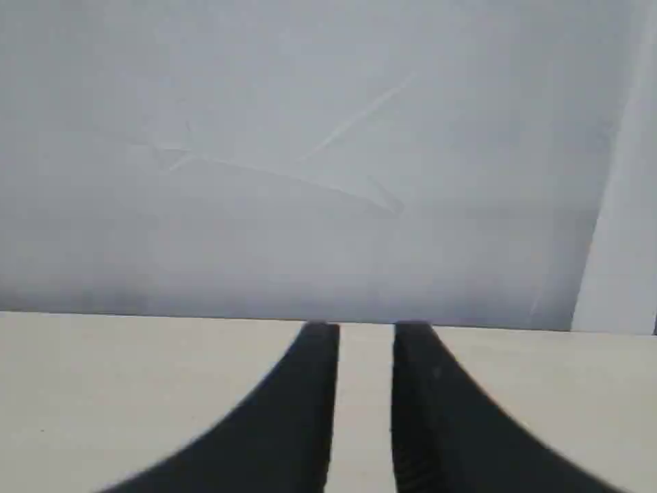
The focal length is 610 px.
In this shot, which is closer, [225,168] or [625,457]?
[625,457]

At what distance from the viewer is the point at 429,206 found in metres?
0.676

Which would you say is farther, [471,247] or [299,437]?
[471,247]

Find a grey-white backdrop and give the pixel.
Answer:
(260, 172)

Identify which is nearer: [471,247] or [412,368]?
[412,368]

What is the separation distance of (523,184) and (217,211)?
0.342 metres

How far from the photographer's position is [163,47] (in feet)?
2.155

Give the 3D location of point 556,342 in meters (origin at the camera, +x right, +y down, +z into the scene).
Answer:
(0.232, 0.098, 0.620)

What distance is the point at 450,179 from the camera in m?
0.664

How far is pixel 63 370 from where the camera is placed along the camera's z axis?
0.571m

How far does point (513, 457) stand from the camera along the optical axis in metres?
0.070

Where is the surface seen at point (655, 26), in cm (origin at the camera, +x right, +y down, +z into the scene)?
(30.8, -20.8, 56.3)

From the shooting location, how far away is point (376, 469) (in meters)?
0.428

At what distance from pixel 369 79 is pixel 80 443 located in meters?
0.431

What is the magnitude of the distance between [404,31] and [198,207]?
0.981ft

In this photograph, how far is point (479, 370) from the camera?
1.836ft

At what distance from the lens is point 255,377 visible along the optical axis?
1.867 ft

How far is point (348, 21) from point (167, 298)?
1.252ft
